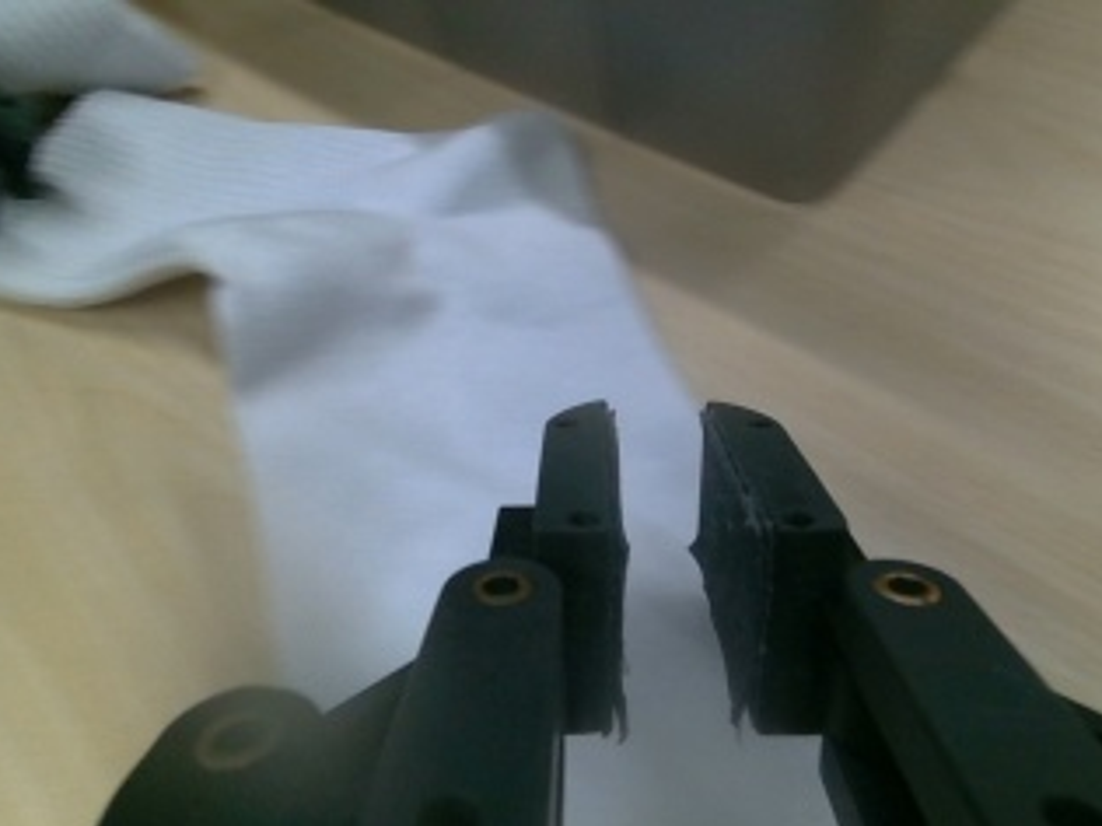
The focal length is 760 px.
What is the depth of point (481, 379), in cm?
14.0
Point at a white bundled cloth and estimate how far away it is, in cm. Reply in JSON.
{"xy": [425, 302], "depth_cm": 15.5}
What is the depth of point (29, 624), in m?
0.135
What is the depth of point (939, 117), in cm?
18.3
